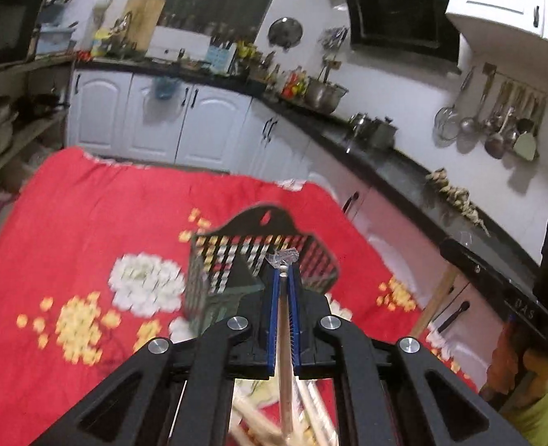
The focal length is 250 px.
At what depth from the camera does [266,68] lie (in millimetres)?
1845

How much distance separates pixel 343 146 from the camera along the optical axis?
31.82 inches

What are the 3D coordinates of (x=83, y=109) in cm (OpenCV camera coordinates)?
(-123.1, -71.1, 115.2)

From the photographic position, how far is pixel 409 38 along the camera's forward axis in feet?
3.041

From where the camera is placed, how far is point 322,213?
0.667 metres

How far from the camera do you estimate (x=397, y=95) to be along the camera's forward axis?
3.867 feet

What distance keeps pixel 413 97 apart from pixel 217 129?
1256 mm

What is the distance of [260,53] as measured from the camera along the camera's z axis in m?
1.786

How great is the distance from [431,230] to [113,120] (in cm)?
175.3

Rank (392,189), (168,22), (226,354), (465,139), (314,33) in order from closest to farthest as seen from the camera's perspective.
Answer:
1. (226,354)
2. (392,189)
3. (465,139)
4. (168,22)
5. (314,33)

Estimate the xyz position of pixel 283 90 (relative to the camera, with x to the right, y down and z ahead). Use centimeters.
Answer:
(7.1, -100.5, 173.7)

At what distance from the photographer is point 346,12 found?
1.529 m

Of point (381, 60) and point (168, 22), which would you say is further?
point (168, 22)

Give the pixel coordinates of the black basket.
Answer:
(255, 257)

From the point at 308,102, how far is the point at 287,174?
57.2 centimetres

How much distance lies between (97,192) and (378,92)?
1523mm

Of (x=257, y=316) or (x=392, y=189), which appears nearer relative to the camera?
(x=257, y=316)

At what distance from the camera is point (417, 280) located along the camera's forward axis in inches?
20.98
